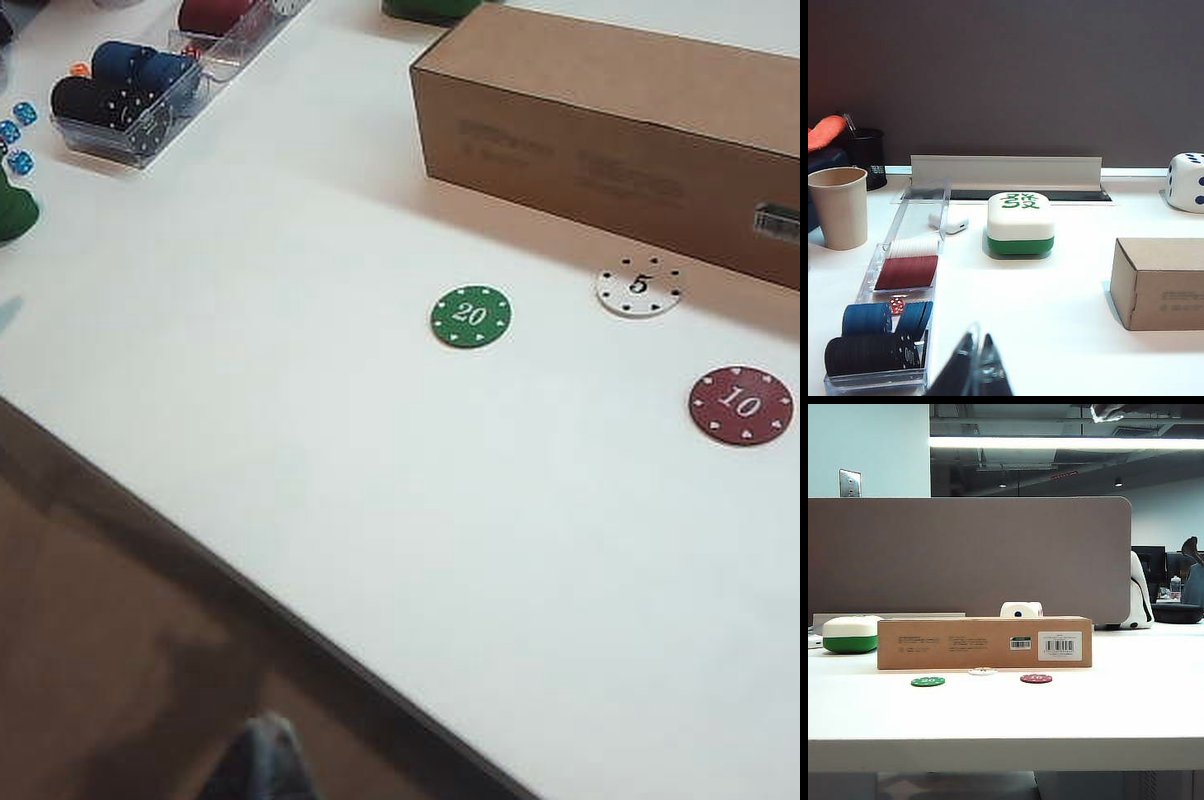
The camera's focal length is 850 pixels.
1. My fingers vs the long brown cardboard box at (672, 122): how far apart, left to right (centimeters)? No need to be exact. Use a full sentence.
The left/right displacement of the long brown cardboard box at (672, 122) relative to the tool tip is 14 centimetres to the right.
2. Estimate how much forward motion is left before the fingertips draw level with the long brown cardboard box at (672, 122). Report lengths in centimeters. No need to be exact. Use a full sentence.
Only counting the approach direction, the long brown cardboard box at (672, 122) is forward of the fingertip plane by 31 centimetres.
